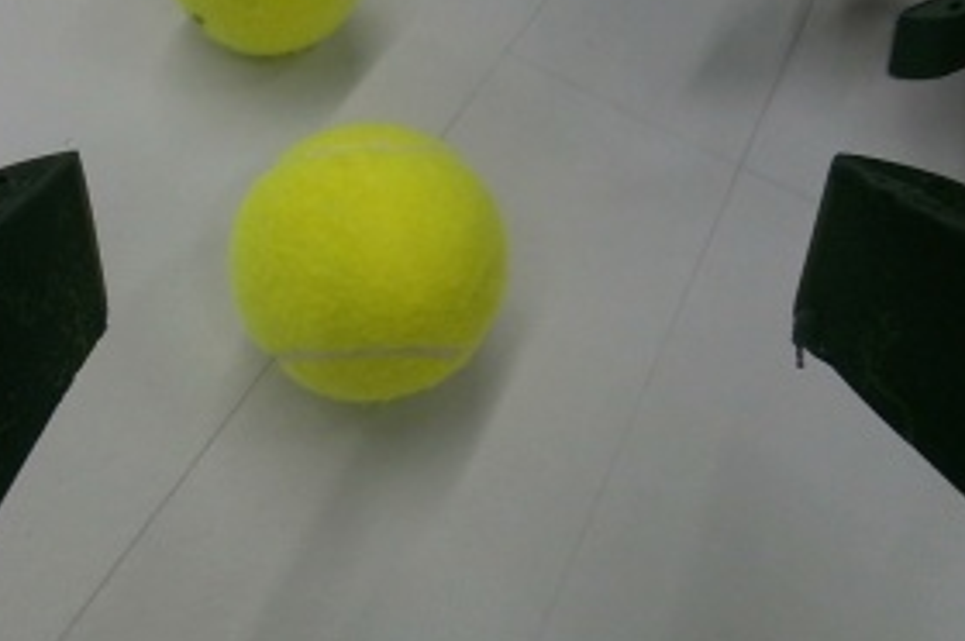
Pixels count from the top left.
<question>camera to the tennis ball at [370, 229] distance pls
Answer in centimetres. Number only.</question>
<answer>15.4</answer>
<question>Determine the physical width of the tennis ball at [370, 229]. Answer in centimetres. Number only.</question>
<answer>6.1</answer>
